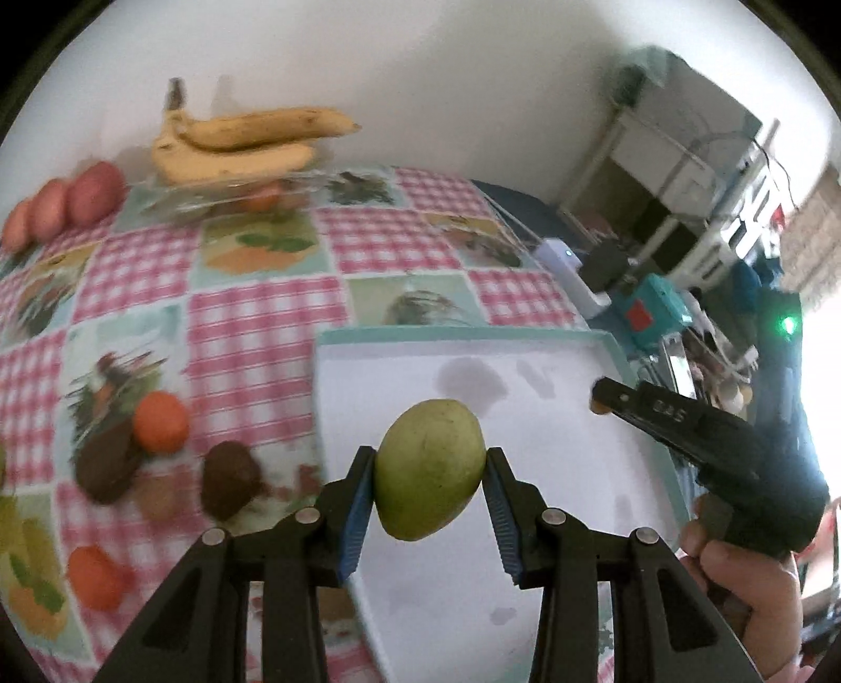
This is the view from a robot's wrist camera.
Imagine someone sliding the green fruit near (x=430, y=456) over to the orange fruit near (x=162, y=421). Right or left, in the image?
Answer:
left
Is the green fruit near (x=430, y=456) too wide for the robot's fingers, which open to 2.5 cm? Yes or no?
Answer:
Yes.
